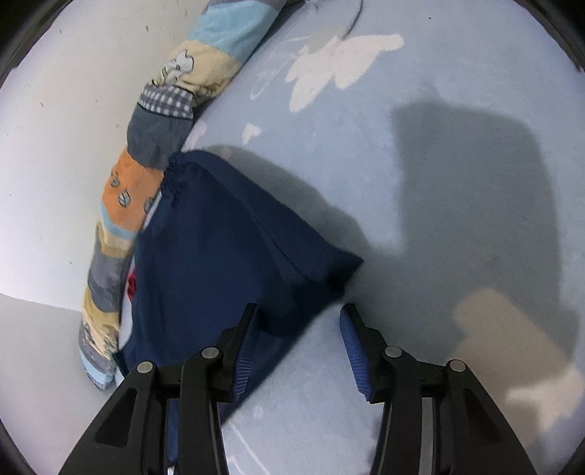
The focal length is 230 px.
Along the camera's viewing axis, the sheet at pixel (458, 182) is 3 inches out.
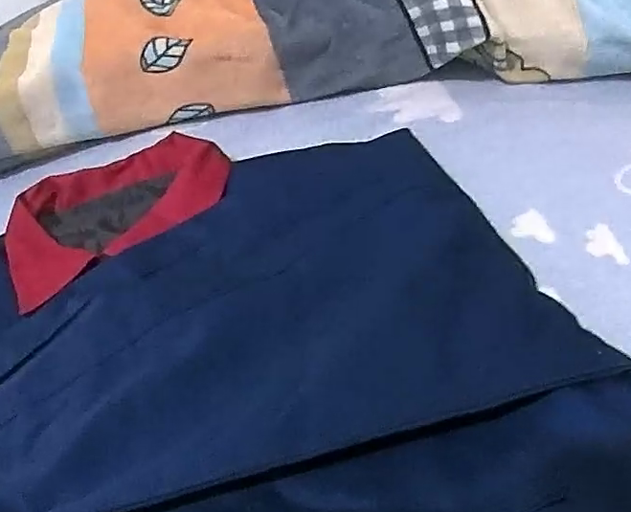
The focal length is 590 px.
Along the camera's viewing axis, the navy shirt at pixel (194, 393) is 11 inches out.
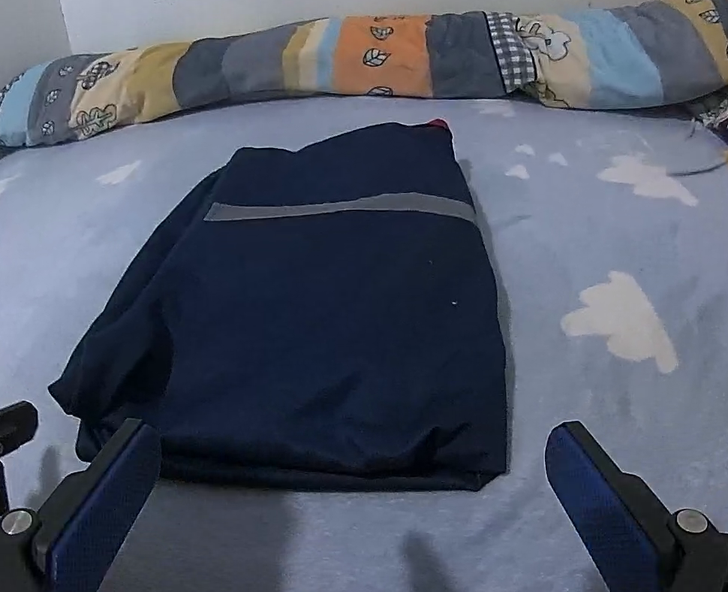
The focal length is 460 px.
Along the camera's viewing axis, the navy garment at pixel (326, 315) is 11 inches out.
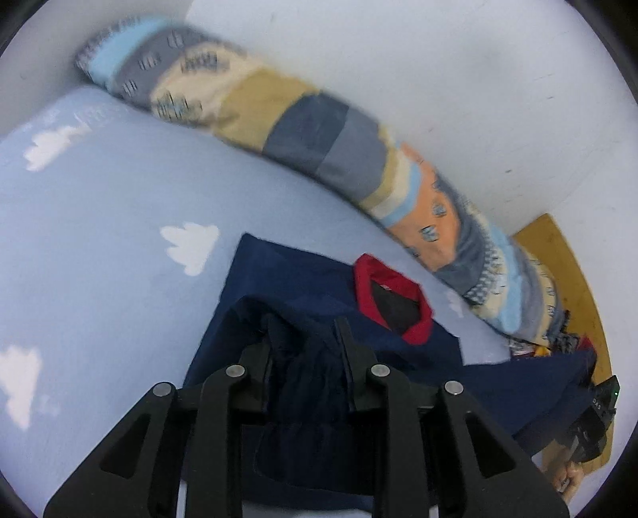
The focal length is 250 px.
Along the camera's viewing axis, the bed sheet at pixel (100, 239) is 9 inches out.
